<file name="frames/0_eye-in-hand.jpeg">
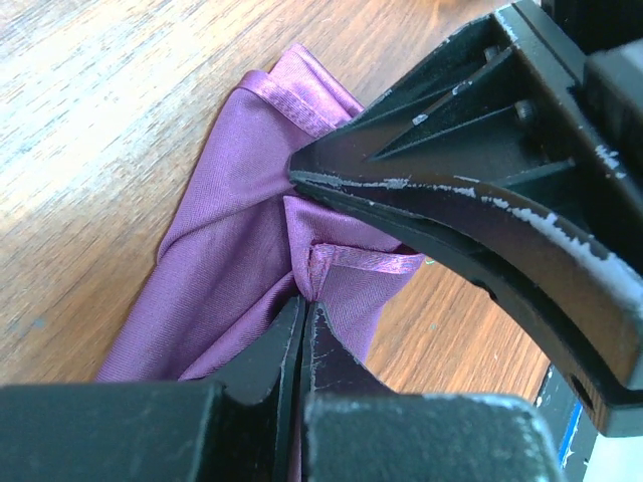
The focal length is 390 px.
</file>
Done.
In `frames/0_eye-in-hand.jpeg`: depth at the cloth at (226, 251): 0.134 m.
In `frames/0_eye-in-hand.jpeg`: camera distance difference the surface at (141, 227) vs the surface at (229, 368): 0.041 m.
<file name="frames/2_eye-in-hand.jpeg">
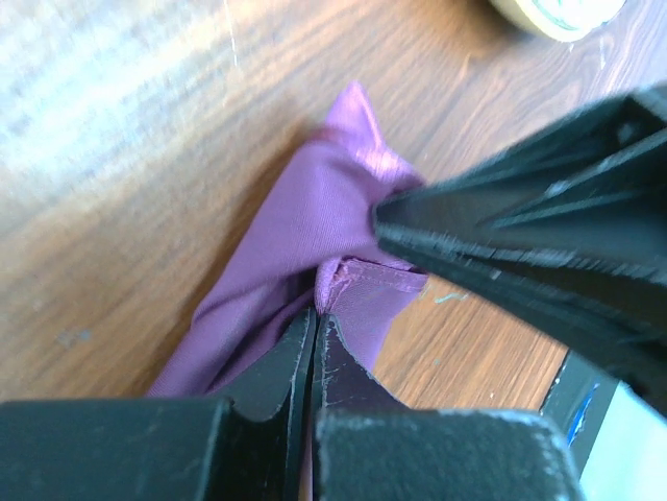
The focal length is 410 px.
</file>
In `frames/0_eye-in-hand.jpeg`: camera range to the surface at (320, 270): 0.144 m.
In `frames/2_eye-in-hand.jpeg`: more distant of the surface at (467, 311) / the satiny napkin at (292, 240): The surface at (467, 311).
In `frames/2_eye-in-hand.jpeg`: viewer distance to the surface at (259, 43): 0.148 m.
